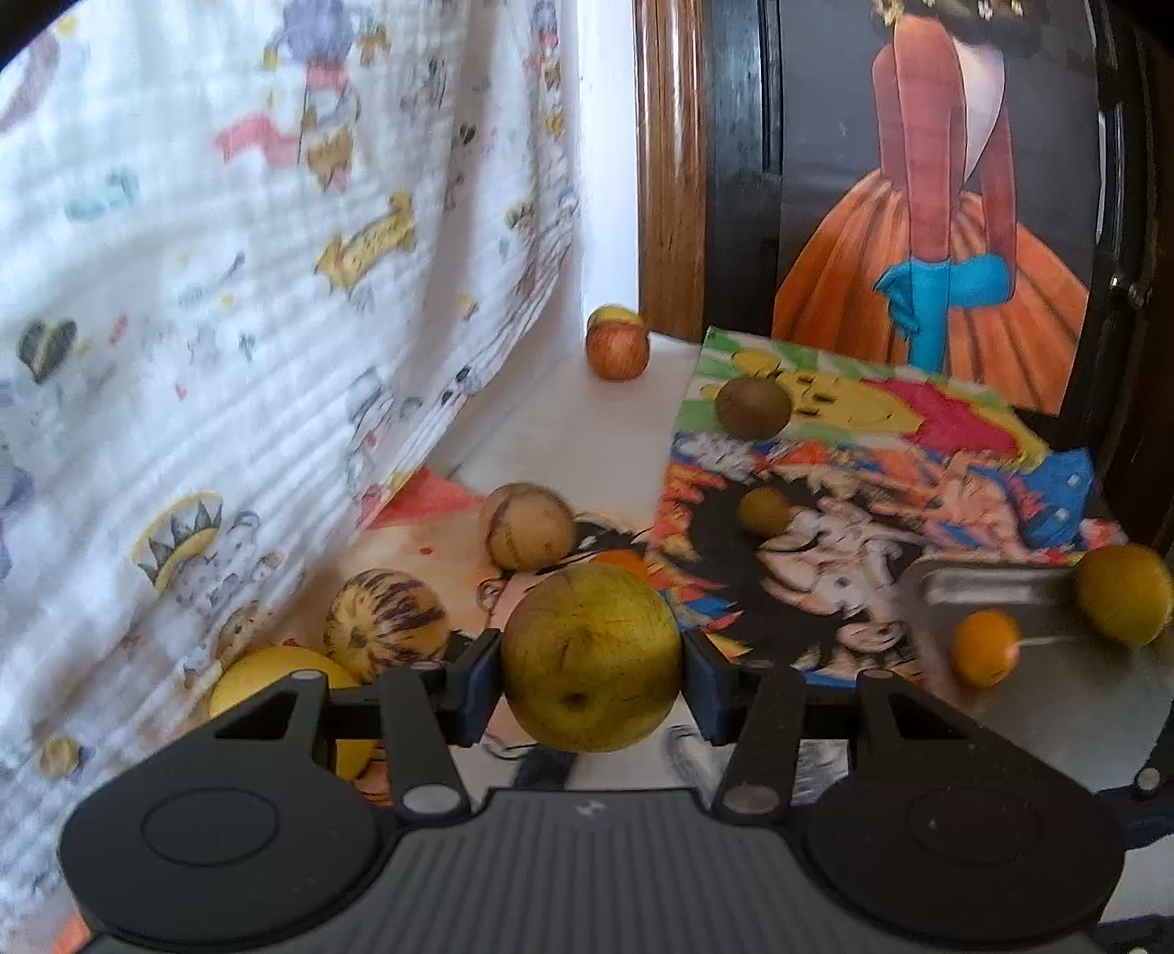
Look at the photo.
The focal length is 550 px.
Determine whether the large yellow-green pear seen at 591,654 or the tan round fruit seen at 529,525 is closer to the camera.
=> The large yellow-green pear
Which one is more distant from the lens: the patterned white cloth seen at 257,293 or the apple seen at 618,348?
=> The apple
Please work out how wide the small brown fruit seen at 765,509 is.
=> 3.2 centimetres
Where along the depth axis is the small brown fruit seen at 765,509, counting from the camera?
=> 29.1 centimetres
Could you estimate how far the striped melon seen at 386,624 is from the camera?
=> 18.5 centimetres
